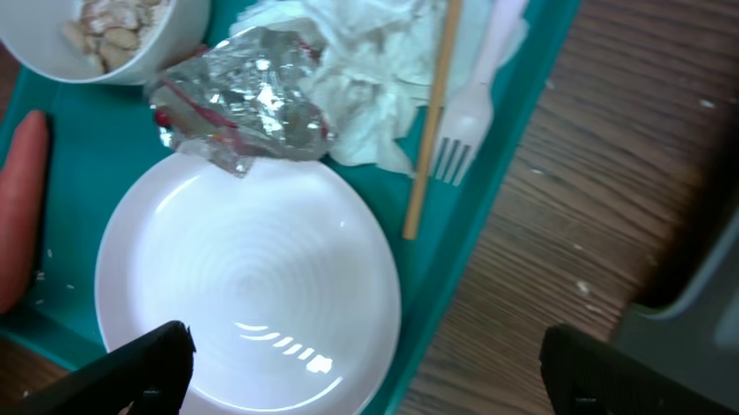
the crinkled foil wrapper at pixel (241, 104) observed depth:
7.2 inches
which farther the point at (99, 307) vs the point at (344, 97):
the point at (99, 307)
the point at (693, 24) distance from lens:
7.8 inches
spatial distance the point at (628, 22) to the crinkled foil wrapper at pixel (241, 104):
8.3 inches
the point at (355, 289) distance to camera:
8.8 inches
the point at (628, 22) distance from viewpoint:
8.0 inches
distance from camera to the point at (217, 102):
7.1 inches
